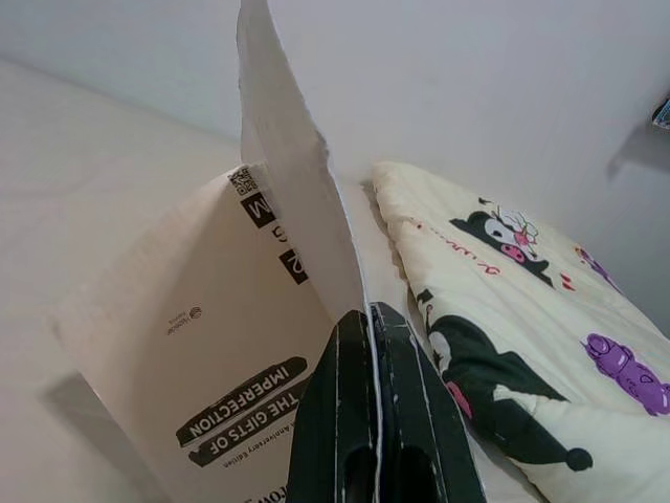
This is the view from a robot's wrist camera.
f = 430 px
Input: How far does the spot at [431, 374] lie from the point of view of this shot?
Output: 80 mm.
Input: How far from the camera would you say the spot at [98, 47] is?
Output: 811 mm.
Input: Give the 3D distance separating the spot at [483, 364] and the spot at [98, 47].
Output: 874 mm.
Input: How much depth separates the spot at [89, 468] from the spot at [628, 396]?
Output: 250 mm.
